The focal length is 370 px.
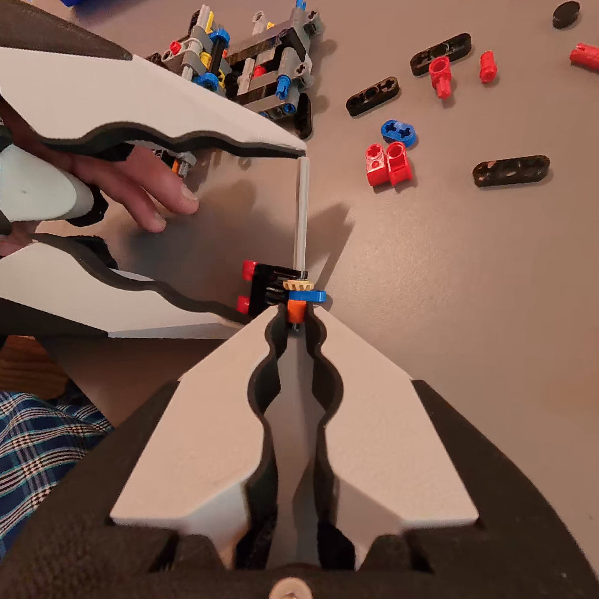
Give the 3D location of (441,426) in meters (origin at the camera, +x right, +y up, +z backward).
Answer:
(0.031, -0.028, -0.079)

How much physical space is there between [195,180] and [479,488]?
211 millimetres

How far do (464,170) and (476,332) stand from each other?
6.4 centimetres

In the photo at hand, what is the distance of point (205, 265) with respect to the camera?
0.658ft

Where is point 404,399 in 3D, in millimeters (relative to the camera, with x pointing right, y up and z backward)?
(25, -24, -87)

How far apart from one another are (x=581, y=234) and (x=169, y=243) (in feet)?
0.63

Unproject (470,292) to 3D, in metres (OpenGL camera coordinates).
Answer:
(0.060, 0.001, -0.134)

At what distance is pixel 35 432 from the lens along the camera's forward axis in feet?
0.57

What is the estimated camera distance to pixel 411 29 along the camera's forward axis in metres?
0.18

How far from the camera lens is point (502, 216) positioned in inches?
5.41

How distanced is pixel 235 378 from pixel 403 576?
5.7cm

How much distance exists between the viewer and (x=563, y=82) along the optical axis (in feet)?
0.47

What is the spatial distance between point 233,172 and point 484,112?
122mm

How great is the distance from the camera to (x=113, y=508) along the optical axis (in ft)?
0.20

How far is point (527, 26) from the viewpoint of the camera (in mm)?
157

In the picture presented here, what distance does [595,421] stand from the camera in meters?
0.10

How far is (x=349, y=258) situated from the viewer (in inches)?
6.34
